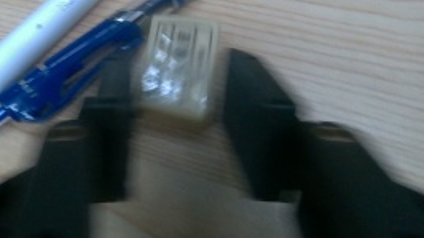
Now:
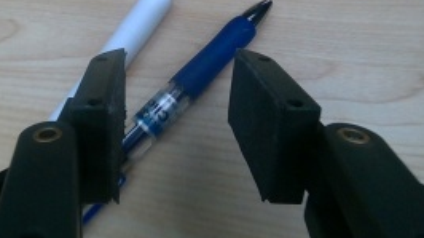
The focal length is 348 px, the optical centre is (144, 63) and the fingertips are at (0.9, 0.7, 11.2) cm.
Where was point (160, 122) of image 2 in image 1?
out of view
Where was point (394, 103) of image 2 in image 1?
[418, 1]
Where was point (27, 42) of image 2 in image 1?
out of view
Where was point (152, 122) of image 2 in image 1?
out of view
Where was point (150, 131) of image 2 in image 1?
out of view
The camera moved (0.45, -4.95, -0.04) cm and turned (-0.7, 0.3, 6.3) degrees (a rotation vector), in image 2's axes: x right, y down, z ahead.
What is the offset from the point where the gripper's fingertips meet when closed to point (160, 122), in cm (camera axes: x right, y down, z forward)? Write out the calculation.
In image 1: out of view, so can't triangulate
Depth by eye: about 12.4 cm
Right of the camera = (x - centre x) * depth / focal length = (160 - 144) * 12.4 / 348 = 0.6 cm
Down from the camera = (y - centre y) * depth / focal length = (122 - 63) * 12.4 / 348 = 2.1 cm
From the fingertips = (right, down, depth) - fingertips = (0.6, 2.1, 12.4) - (0.9, 0.7, 11.2) = (-0.3, 1.4, 1.2) cm
Between the fingers? maybe
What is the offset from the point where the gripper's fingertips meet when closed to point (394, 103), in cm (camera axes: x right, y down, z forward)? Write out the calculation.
In image 1: (418, 1)
Lens distortion: small
Corrected for the turn = (418, 1) rotated by (0.7, -0.3, -6.3) degrees = (407, -33)
Shift in y = -33 - 103 = -136 px
Pixels from centre = -33 - 63 = -96 px
Depth = (focal length * move down - pixels from centre * move ahead) / shift = (348 * (-4.95) - (-96) * (-0.04)) / (-136) = (-1722.6 - 3.84) / (-136) = -1726.44 / (-136) = 12.7 cm
Right of the camera: about 9.3 cm
Down from the camera: about 1.4 cm
From the fingertips = (right, down, depth) - fingertips = (9.3, 1.4, 12.7) - (0.9, 0.7, 11.2) = (8.4, 0.7, 1.5) cm
Between the fingers? no
